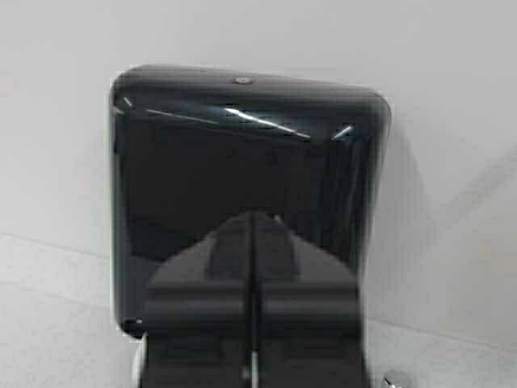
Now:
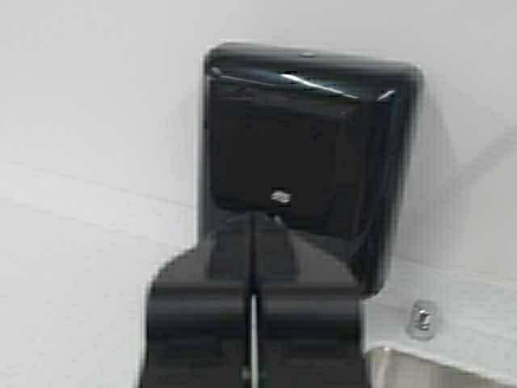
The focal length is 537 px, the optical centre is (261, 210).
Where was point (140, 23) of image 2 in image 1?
[44, 42]
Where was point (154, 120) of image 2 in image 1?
[67, 158]
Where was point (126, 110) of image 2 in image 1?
[32, 145]
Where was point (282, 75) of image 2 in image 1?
[213, 108]
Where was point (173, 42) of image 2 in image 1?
[85, 64]
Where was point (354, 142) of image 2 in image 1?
[305, 191]
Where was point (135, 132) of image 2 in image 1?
[44, 171]
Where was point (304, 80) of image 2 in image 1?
[241, 113]
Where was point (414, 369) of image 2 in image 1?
out of view
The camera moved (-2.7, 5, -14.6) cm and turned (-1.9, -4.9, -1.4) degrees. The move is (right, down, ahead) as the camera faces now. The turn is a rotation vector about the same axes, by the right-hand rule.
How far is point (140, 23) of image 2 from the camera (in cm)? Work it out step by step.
Match in image 1: (44, 42)
Lens distortion: small
With the camera's turn undone = (44, 42) rotated by (1.9, 4.9, 1.4) degrees = (98, 23)
Shift in x = 98 - 140 = -42 px
Pixels from centre = 98 - 261 = -163 px
Depth = (focal length × move right - pixels from centre × move ahead) / shift = (537 × (-2.7) - (-163) × (-14.6)) / (-42) = (-1449.9 - 2379.8) / (-42) = -3829.7 / (-42) = 91.2 cm
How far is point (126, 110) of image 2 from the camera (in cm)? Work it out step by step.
Match in image 1: (32, 145)
Lens distortion: small
With the camera's turn undone = (32, 145) rotated by (1.9, 4.9, 1.4) degrees = (85, 124)
Shift in x = 85 - 126 = -41 px
Pixels from centre = 85 - 261 = -176 px
Depth = (focal length × move right - pixels from centre × move ahead) / shift = (537 × (-2.7) - (-176) × (-14.6)) / (-41) = (-1449.9 - 2569.6) / (-41) = -4019.5 / (-41) = 98.0 cm
